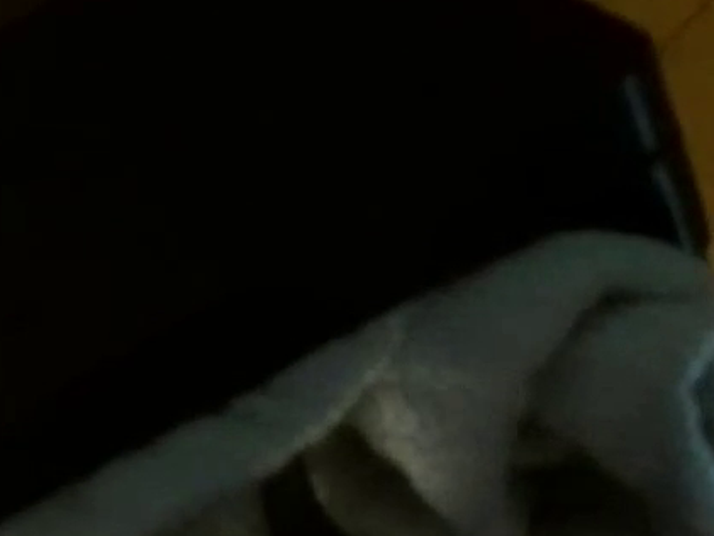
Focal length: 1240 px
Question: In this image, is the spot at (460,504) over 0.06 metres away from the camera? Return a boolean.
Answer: true

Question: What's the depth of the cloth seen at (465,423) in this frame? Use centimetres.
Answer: 12.8 centimetres

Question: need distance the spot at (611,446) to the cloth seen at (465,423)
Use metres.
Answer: 0.014 metres

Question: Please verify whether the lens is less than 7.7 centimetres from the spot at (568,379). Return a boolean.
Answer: false

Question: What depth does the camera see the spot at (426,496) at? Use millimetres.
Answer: 130 millimetres

